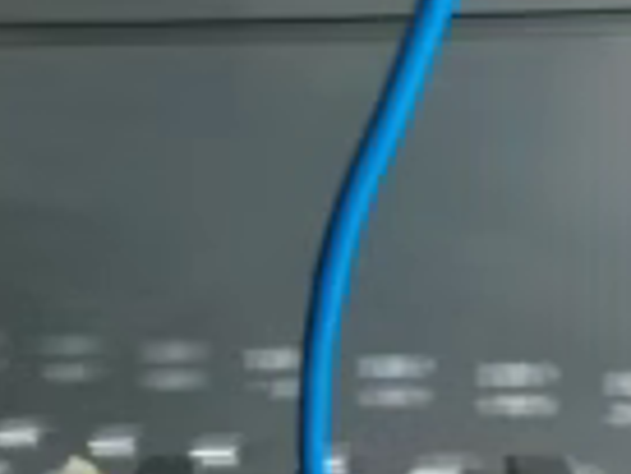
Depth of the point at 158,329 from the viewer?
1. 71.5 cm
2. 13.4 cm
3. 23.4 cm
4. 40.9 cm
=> 3
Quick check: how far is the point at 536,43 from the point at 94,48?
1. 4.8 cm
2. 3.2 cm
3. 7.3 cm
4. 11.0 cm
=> 3
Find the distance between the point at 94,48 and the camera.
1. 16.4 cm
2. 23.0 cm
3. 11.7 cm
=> 2
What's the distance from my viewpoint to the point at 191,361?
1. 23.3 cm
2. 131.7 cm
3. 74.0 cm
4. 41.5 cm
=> 1
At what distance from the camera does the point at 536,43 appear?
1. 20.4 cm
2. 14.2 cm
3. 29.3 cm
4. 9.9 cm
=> 1
